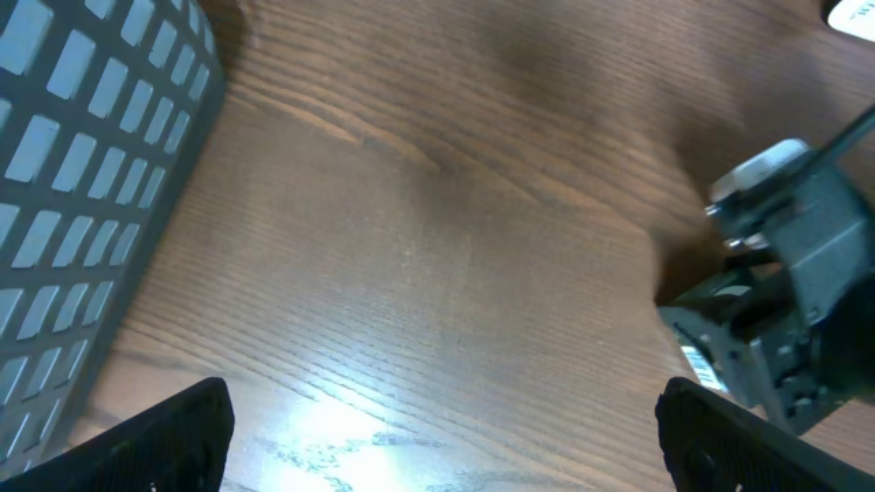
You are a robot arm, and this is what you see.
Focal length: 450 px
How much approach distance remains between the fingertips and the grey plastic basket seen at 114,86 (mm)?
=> Approx. 140 mm.
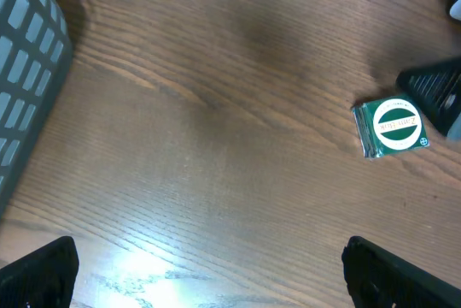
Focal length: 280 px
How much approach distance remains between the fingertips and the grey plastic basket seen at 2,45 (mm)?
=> Approx. 137 mm.
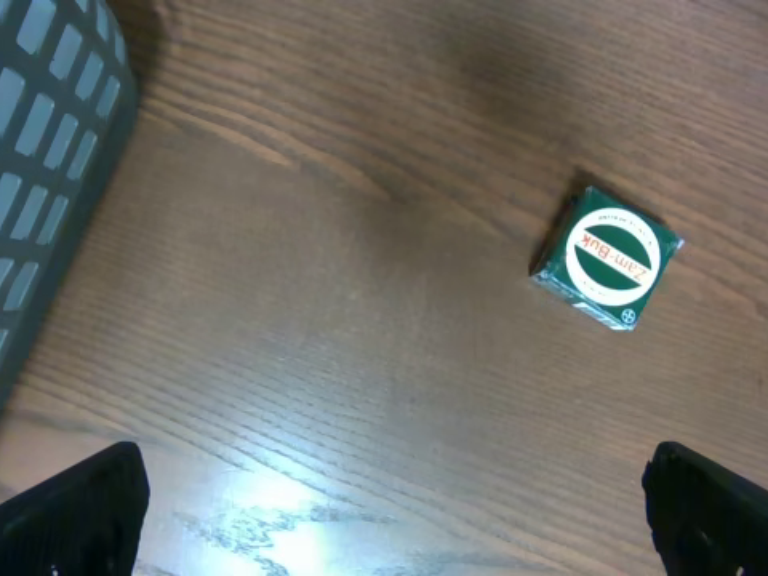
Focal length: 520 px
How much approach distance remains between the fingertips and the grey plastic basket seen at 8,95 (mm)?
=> Approx. 140 mm.
